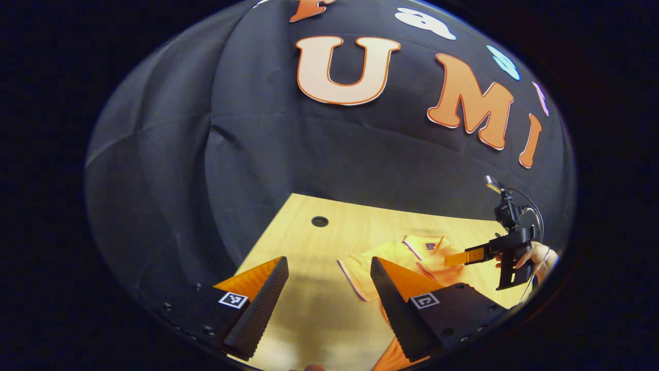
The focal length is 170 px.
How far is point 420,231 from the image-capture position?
498mm

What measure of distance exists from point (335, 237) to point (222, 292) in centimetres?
40.9

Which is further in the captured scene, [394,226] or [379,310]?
[394,226]

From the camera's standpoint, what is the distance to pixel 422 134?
393 millimetres

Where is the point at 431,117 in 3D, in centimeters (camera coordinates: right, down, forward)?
(28.4, -22.9, 35.4)

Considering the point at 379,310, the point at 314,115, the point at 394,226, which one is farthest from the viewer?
the point at 394,226

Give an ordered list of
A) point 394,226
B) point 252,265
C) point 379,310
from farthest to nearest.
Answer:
point 394,226, point 252,265, point 379,310

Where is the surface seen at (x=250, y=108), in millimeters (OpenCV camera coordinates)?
(-238, -274, 396)

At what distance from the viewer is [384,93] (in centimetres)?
34.7

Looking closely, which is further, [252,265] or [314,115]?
[314,115]

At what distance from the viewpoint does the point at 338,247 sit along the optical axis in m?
0.42

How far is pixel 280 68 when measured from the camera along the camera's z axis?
33.0 cm

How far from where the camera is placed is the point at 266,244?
395 mm

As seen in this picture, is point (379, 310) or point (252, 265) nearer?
point (379, 310)

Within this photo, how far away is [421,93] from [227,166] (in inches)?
25.58

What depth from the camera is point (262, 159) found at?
1.595 ft

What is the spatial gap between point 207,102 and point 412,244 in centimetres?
83.4

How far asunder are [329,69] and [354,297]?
2.060 ft

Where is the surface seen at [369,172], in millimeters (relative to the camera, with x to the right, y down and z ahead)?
(122, -60, 490)

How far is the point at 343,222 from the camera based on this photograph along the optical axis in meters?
0.52

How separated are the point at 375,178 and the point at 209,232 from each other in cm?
67.5

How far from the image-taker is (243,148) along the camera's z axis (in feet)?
1.51

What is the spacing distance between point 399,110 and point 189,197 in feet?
2.38
